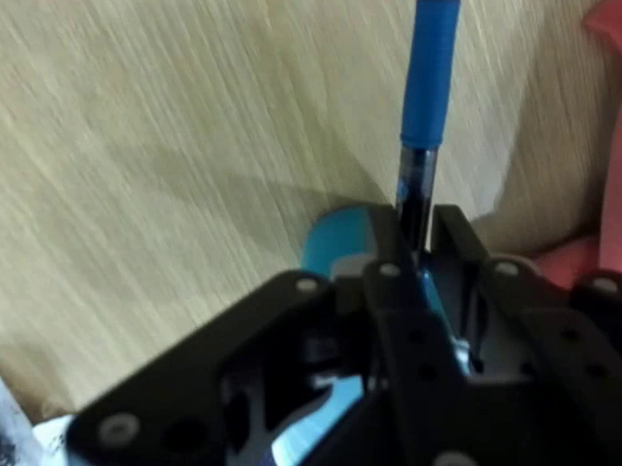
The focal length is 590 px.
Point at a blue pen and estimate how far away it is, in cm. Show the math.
Position in the image: (426, 92)
Edges: (405, 91), (448, 97)
Apparent size = √((448 - 405)² + (97 - 91)²) = 43 px
Physical size ≈ 1.1 cm
Distance = focal length × physical size / apparent size = 590 × 1.1 / 43 = 15.1 cm
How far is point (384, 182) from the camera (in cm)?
30.6
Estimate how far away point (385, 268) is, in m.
0.13
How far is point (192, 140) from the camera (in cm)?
28.5
